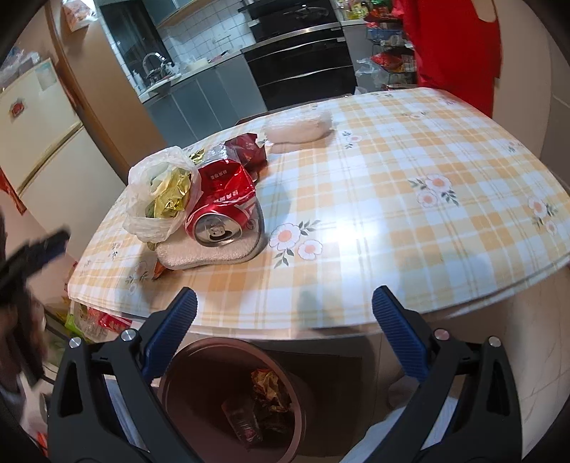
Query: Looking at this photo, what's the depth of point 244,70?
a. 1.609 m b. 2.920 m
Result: a
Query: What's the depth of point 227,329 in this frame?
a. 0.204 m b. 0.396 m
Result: a
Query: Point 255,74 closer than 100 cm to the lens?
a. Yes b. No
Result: b
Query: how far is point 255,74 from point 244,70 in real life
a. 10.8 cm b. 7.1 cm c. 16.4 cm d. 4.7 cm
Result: a
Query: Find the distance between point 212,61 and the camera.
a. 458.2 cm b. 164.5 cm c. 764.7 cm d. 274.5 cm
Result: b
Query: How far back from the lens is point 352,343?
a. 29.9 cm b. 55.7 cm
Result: b
